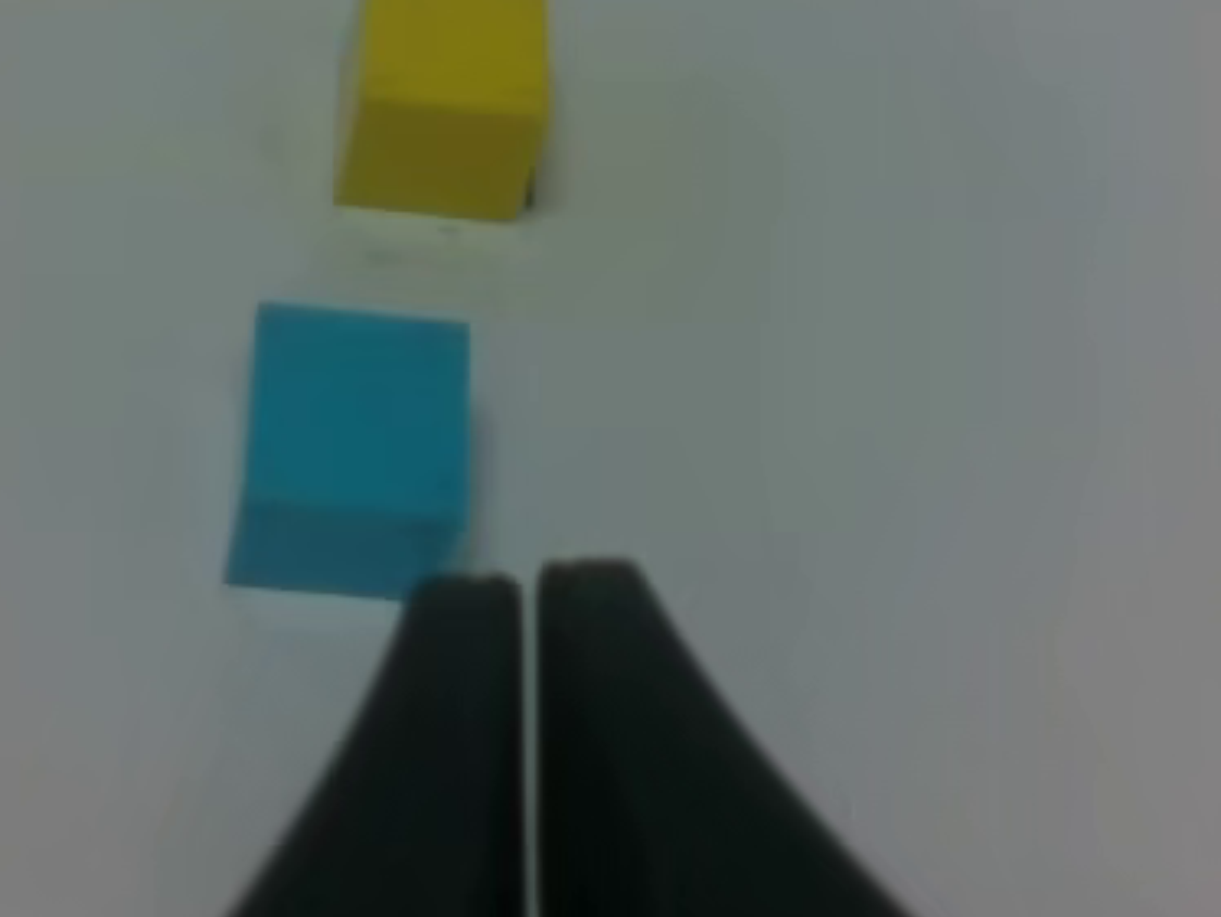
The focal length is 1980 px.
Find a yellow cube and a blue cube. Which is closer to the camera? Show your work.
Yellow cube: at (448, 93), depth ≈ 40.6 cm
Blue cube: at (354, 478), depth ≈ 35.3 cm
Compare the depths: 35.3 < 40.6
Closer: blue cube
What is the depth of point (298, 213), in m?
0.43
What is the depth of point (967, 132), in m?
0.48
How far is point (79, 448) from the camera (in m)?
0.39
